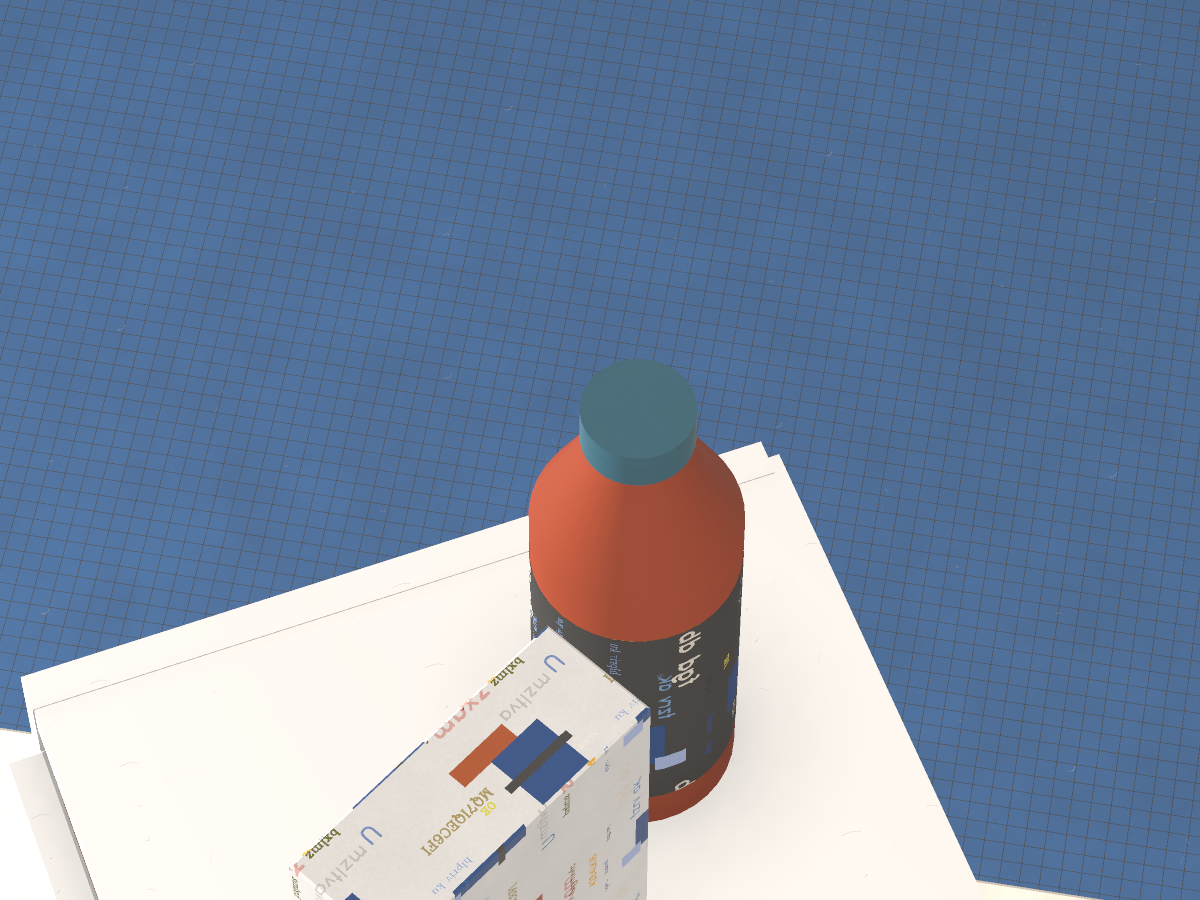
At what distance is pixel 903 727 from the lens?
1.414 m

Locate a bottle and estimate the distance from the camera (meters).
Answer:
[647, 568], 1.289 meters

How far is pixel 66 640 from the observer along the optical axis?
121.49 inches

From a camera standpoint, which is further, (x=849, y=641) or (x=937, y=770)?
(x=937, y=770)

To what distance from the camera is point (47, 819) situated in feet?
4.637

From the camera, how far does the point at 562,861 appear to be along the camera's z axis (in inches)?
48.73

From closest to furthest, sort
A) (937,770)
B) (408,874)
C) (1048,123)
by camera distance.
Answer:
(408,874) → (937,770) → (1048,123)

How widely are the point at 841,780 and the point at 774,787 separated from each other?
19 mm

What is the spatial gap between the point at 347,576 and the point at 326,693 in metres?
0.039

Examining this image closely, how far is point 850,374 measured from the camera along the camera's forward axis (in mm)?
3190

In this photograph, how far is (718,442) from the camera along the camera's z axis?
10.376 feet

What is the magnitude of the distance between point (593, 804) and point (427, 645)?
20.6cm

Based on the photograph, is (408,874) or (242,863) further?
(242,863)

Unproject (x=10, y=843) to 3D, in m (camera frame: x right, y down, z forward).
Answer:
(-0.252, 0.168, 2.135)

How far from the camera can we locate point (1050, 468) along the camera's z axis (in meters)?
3.153

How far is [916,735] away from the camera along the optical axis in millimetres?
3051

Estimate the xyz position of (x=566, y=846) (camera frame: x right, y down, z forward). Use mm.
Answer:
(-8, 98, 1233)

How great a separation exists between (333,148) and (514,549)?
6.096 ft
